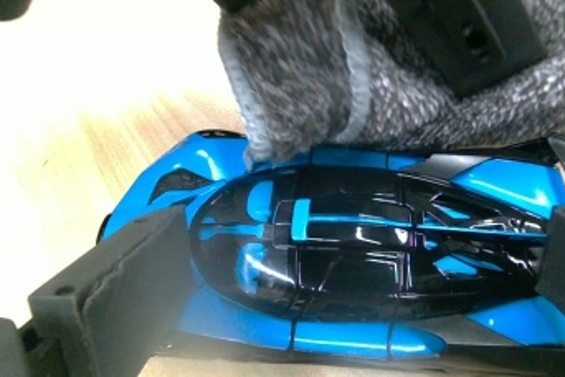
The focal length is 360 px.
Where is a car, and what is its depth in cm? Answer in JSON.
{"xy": [367, 250], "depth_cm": 9.0}
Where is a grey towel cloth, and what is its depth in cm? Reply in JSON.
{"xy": [372, 100], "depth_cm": 9.4}
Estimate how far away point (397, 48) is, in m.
0.089
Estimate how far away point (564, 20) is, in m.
0.086
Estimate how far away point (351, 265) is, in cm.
9.0
